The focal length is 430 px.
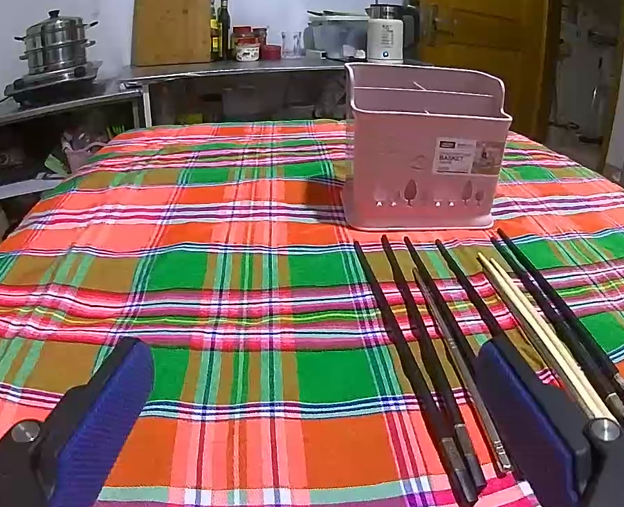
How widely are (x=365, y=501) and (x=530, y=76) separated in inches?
92.10

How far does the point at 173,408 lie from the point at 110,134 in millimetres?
1289

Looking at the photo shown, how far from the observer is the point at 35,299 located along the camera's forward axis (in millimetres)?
273

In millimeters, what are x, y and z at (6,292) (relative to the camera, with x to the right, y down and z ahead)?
(-244, 36, 276)

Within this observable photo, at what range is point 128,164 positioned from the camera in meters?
0.507

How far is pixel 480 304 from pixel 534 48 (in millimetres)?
2182

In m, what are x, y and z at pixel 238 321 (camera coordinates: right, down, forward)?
(-0.048, 0.045, 0.274)

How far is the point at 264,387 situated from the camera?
225mm

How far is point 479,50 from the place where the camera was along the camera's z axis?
1.711 m

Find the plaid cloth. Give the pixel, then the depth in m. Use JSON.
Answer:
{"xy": [218, 291], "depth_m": 0.301}

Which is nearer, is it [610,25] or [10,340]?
[10,340]

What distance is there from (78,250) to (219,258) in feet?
0.424

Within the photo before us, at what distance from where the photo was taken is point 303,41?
1734mm

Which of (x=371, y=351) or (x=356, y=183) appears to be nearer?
(x=371, y=351)

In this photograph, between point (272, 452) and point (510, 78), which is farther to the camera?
point (510, 78)

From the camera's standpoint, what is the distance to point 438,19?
1558 millimetres

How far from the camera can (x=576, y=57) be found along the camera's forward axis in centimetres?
304.1

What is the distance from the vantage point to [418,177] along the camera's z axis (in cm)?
36.4
